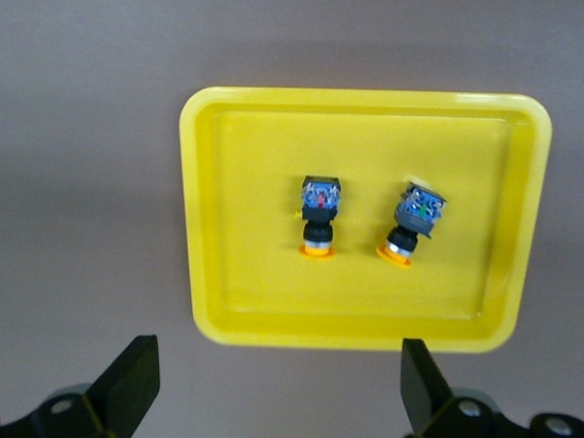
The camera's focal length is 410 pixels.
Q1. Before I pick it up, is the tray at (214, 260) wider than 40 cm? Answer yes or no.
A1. No

